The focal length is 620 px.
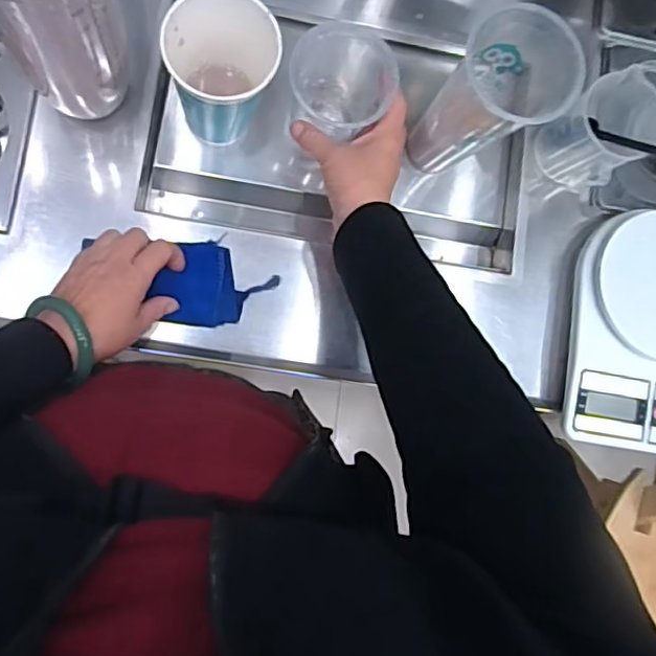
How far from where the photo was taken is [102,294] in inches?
17.35

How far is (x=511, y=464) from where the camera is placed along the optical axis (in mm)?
357

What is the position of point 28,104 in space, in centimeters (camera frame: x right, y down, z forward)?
(-25.6, -19.1, 49.8)

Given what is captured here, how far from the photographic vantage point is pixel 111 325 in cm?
43.9

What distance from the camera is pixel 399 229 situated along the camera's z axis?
460mm

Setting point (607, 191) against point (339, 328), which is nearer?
point (339, 328)

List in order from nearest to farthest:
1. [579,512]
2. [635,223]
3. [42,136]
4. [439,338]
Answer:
[579,512] < [439,338] < [42,136] < [635,223]

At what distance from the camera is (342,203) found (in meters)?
0.460

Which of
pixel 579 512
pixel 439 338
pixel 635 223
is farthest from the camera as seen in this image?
pixel 635 223

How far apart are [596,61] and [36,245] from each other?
55.2 centimetres

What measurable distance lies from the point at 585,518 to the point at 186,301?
325 mm

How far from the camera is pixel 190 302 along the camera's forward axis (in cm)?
50.5

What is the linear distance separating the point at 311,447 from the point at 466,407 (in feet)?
0.321

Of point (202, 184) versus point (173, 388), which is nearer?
point (173, 388)

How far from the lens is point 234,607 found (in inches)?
7.49

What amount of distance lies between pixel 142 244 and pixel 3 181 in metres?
0.138

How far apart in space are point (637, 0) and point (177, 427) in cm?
61.9

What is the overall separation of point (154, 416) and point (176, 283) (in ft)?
0.552

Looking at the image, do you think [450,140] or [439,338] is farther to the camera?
[450,140]

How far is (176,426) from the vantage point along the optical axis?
35.6cm

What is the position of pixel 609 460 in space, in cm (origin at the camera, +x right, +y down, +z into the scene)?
(58.5, 27.4, 136.0)

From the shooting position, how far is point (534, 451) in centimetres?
35.6

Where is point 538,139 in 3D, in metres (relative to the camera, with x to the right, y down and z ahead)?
(0.196, -0.178, 0.584)
